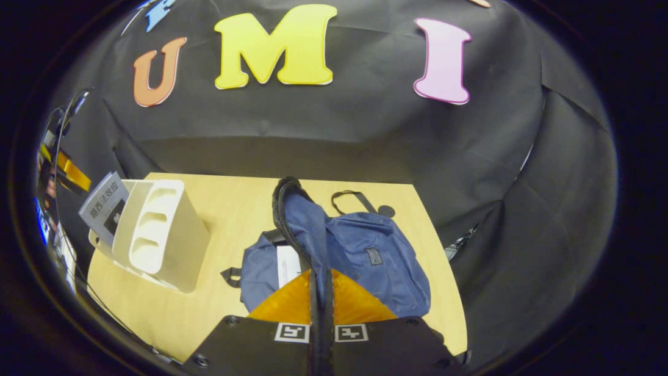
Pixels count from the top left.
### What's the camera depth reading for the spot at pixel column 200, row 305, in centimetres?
28.7

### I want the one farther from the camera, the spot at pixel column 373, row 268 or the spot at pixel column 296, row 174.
spot at pixel column 296, row 174

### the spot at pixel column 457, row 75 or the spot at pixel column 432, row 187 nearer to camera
spot at pixel column 457, row 75

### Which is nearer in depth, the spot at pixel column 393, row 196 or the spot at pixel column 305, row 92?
spot at pixel column 305, row 92

